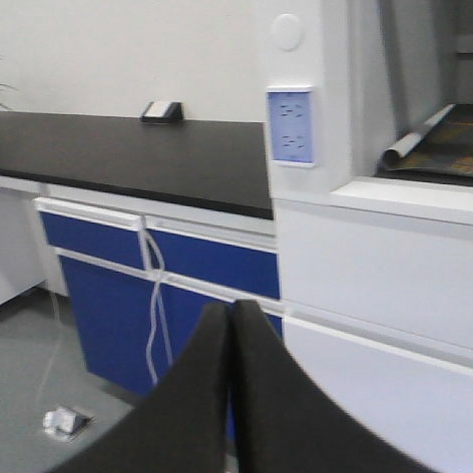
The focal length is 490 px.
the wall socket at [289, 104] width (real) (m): 0.059
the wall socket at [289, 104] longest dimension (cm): 10.9
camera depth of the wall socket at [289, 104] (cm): 68.6
